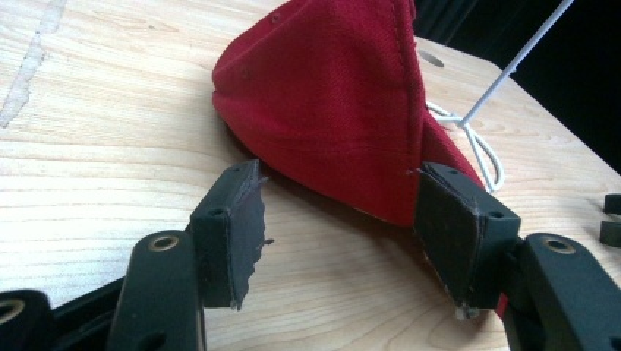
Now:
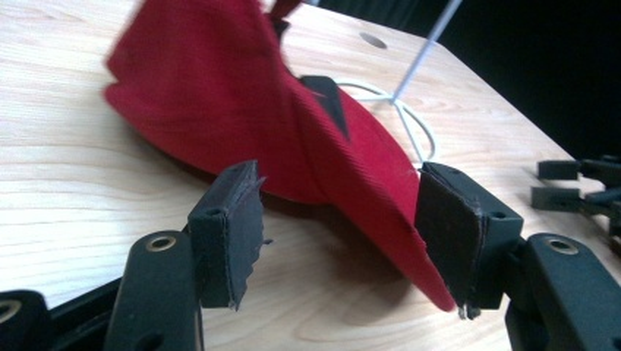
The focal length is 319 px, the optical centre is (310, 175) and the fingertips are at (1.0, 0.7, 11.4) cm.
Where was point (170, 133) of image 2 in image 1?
[288, 150]
